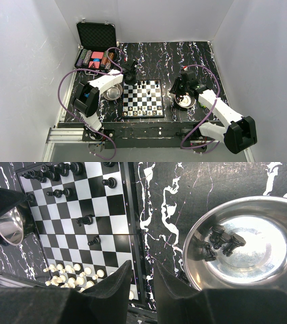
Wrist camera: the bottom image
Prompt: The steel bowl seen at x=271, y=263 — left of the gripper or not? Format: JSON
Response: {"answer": false}

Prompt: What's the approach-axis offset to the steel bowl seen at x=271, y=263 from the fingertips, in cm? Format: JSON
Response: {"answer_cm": 1.8}

